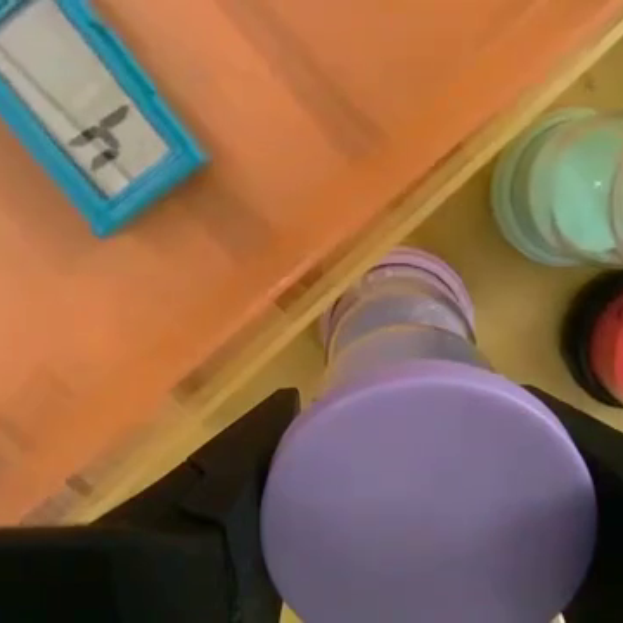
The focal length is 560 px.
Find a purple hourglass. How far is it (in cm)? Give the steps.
Location: (424, 454)
Opposite edges: (282, 435), (568, 435)
Span in the image = 568 - 282 = 286 px
Real span ≈ 3.5 cm
Depth = focal length * real span / span in the image = 560 * 3.5 / 286 = 6.9 cm
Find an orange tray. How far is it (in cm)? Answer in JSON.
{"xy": [7, 312], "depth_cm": 16.4}
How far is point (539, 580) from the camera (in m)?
0.071
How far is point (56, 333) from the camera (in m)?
0.167
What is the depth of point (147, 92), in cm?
14.1
